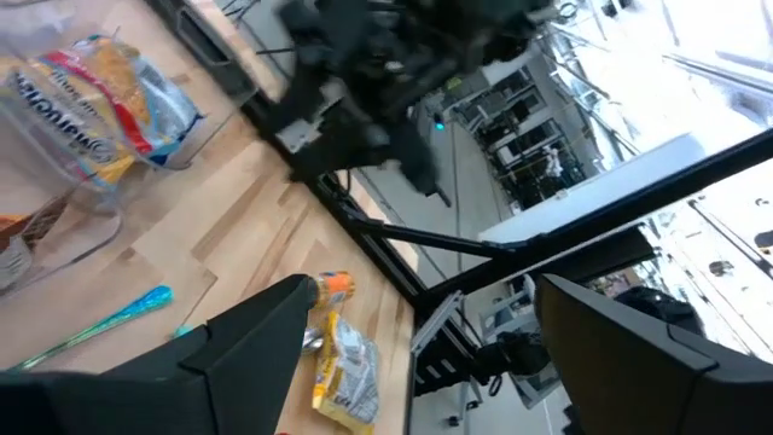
> Is the packet at (x=344, y=400) less than 8 inches from the gripper's fingertips?
(A) Yes (B) No
(B) No
